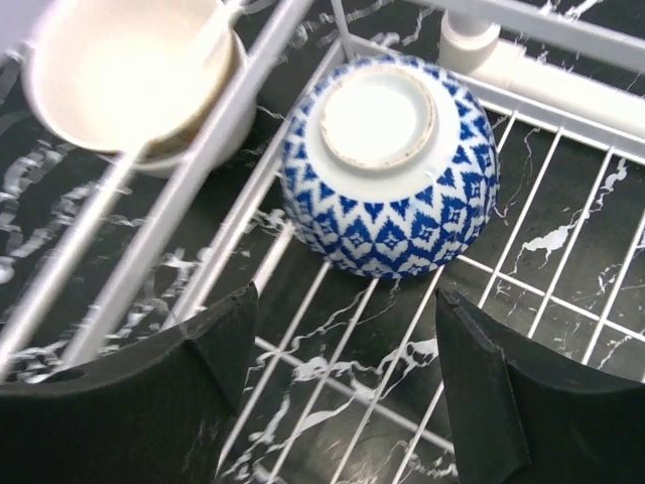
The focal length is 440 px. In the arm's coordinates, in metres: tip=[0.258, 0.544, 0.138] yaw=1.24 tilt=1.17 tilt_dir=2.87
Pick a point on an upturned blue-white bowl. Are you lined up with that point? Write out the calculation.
Upturned blue-white bowl: pixel (387, 171)
Spot straight below the gripper: (380, 331)
Offset right in the image ≈ 0.015 m
Offset up in the image ≈ 0.055 m
Image right, in the arm's axes = (cos(yaw), sin(yaw)) = (cos(1.24), sin(1.24)) = (0.325, 0.946)
Image up, in the arm's axes = (-sin(yaw), cos(yaw)) = (-0.946, 0.325)
Move = offset right * image right + offset up * image up = 0.015 * (0.325, 0.946) + 0.055 * (-0.946, 0.325) = (-0.047, 0.032) m
Target = tip + move = (0.258, 0.544) + (-0.047, 0.032) = (0.211, 0.576) m
Distance to move = sqrt((-0.047)^2 + 0.032^2) = 0.057 m
Lined up (within 0.02 m)? 0.057 >= 0.02, so no
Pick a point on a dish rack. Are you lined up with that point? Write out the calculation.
Dish rack: pixel (197, 151)
Spot straight below the gripper: (380, 331)
Offset right in the image ≈ -0.062 m
Offset up in the image ≈ 0.063 m
Image right, in the arm's axes = (cos(yaw), sin(yaw)) = (cos(1.24), sin(1.24)) = (0.325, 0.946)
Image up, in the arm's axes = (-sin(yaw), cos(yaw)) = (-0.946, 0.325)
Move = offset right * image right + offset up * image up = -0.062 * (0.325, 0.946) + 0.063 * (-0.946, 0.325) = (-0.080, -0.038) m
Target = tip + move = (0.258, 0.544) + (-0.080, -0.038) = (0.178, 0.506) m
Distance to move = sqrt((-0.080)^2 + (-0.038)^2) = 0.089 m
Lined up (within 0.02 m)? 0.089 >= 0.02, so no
